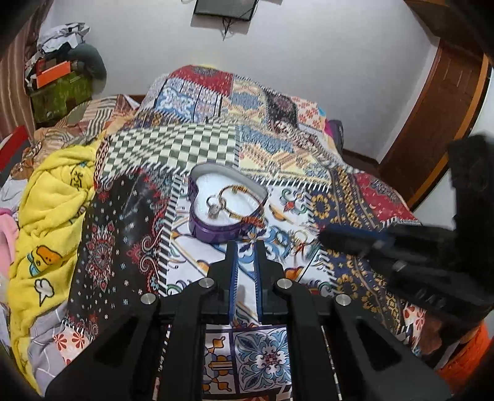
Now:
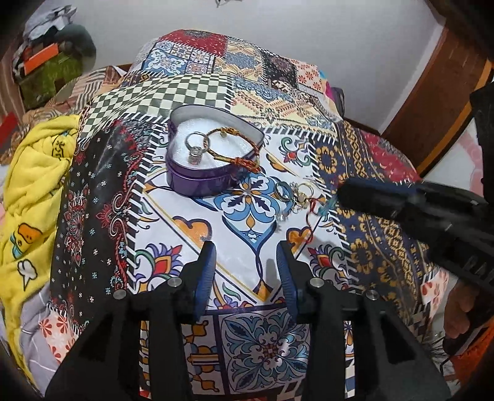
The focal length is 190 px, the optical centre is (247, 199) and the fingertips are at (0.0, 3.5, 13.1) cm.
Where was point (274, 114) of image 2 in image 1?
[276, 167]
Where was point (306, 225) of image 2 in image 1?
[300, 265]
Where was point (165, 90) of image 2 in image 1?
[181, 141]
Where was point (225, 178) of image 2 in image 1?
[237, 230]
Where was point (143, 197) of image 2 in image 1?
[171, 242]
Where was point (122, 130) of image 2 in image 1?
[146, 179]
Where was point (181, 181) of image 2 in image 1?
[202, 232]
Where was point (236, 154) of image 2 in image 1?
[246, 211]
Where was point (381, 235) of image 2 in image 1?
[367, 269]
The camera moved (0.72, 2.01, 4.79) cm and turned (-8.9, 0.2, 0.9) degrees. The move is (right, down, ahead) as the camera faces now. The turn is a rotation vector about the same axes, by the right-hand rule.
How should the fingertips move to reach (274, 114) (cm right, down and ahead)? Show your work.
In image 1: (276, 167)
Lens distortion: too large to triangulate
Depth ≈ 24.8 cm
Right of the camera ≈ 3.8 cm
Down from the camera ≈ -12.0 cm
Offset = (right, down, depth) - fingertips = (3.8, -12.0, 24.8) - (0.0, 3.5, 13.1) = (3.8, -15.5, 11.7) cm
Between the fingers? no
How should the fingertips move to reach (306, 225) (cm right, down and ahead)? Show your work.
In image 1: (300, 265)
Lens distortion: small
Corrected for the turn = (300, 265) rotated by (8.9, -0.2, -0.9) degrees = (298, 233)
Parallax in x = 298 - 306 = -8 px, too small to triangulate
Depth ≈ 18.0 cm
Right of the camera ≈ 5.8 cm
Down from the camera ≈ 2.7 cm
Offset = (right, down, depth) - fingertips = (5.8, 2.7, 18.0) - (0.0, 3.5, 13.1) = (5.8, -0.8, 4.9) cm
Between the fingers? no
